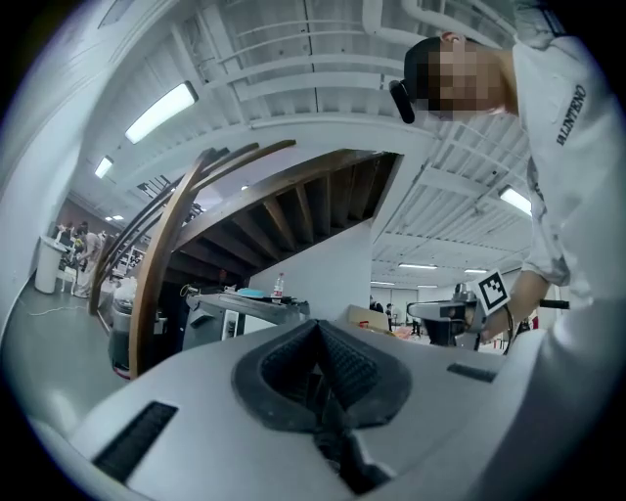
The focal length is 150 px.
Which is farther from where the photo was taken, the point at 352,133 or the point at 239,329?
the point at 352,133

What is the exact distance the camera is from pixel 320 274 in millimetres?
2070

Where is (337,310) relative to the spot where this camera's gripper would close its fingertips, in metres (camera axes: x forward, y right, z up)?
(1.835, 0.307, -0.797)

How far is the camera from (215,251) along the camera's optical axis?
139.4 centimetres

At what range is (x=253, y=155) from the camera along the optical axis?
1.069 metres

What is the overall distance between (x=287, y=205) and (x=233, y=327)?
108.6cm

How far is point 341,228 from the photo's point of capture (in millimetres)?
2206

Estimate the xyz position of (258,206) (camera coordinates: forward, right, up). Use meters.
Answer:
(1.178, -0.477, 0.360)

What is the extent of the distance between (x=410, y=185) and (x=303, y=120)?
1.221 m

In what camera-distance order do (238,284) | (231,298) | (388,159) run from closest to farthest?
(231,298)
(388,159)
(238,284)

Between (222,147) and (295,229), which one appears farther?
(295,229)

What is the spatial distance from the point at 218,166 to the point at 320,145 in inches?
37.44

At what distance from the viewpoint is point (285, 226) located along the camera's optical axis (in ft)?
5.161

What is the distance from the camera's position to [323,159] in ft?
3.532

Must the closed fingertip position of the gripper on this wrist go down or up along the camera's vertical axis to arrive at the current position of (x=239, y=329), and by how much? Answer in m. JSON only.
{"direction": "down", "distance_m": 0.351}

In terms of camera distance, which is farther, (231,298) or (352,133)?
(352,133)

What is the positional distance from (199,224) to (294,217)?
0.903 m

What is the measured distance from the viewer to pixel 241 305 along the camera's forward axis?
71.0 centimetres

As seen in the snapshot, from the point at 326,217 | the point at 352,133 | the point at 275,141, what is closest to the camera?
the point at 352,133

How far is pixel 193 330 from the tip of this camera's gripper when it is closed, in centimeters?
94.1

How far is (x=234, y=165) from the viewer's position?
1.054 meters

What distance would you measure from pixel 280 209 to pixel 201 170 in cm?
86.8

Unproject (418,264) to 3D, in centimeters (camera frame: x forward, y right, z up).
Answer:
(371.4, 294.2, -43.7)

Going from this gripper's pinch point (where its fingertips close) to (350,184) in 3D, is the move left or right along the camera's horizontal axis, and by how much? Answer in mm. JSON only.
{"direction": "right", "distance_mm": 345}

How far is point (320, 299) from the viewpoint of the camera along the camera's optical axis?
1.976 metres

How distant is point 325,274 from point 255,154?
1.664 metres

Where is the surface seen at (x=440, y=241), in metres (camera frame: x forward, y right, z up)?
(2.649, 2.734, 0.180)
